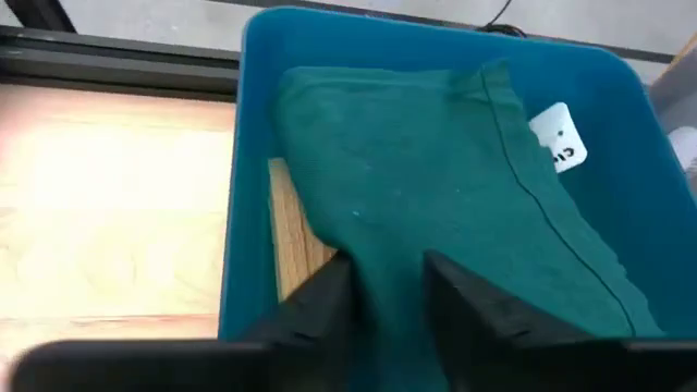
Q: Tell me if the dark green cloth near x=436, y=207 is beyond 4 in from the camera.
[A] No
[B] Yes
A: B
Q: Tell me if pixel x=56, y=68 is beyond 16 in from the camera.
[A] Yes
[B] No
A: B
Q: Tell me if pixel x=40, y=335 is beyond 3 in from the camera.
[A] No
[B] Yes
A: B
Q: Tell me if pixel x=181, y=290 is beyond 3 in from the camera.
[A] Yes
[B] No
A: A
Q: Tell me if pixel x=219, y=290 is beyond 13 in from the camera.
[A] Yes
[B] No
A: B
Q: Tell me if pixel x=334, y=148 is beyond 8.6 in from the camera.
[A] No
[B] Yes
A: A
